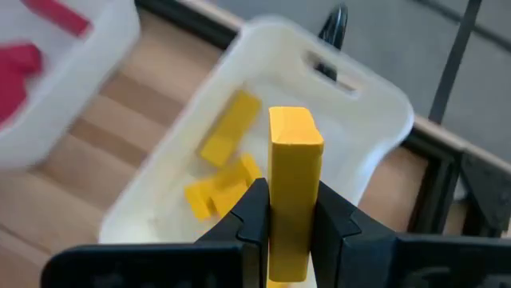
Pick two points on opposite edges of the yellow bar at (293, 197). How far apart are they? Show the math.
True size ≈ 1.4 cm
Edges: (269, 196), (316, 198)
Apparent size = √((316 - 269)² + (198 - 196)²) = 47 px
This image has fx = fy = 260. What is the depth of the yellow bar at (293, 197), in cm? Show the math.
Distance = focal length · true size / apparent size = 260 · 1.4 / 47 = 7.7 cm
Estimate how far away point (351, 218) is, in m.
0.070
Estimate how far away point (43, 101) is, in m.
0.188
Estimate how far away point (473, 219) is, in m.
0.252
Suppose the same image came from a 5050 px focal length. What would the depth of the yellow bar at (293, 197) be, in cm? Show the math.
Distance = focal length · true size / apparent size = 5050 · 1.4 / 47 = 150.4 cm
